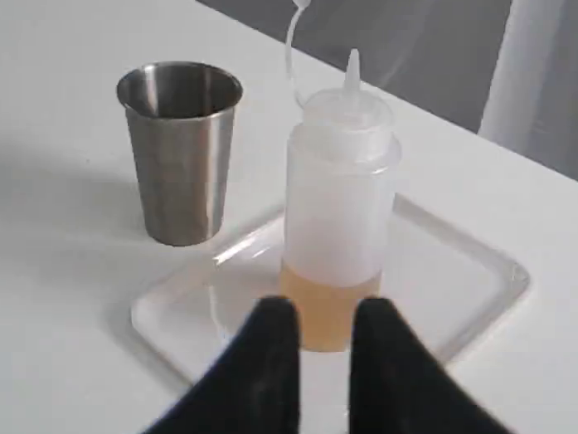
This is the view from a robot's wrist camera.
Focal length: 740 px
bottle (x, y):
338,197
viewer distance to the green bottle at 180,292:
No green bottle in view
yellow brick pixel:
Not in this picture
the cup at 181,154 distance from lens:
52 centimetres
